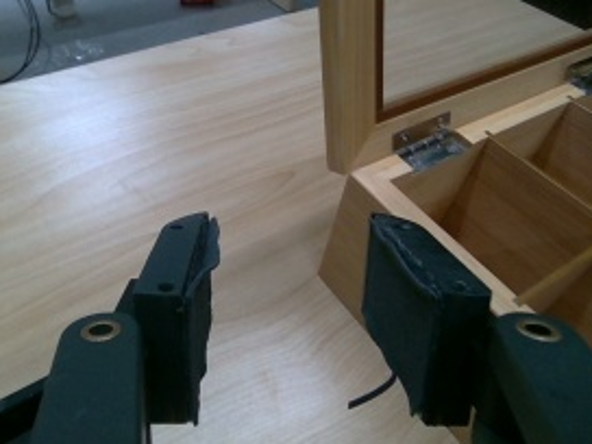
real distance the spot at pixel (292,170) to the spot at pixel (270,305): 0.105 m
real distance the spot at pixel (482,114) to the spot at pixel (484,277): 0.105 m
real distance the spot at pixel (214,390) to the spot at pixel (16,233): 0.142 m
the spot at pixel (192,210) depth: 0.277 m
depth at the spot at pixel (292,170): 0.313 m
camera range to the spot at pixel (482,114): 0.248 m
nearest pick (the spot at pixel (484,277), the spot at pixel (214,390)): the spot at pixel (484,277)
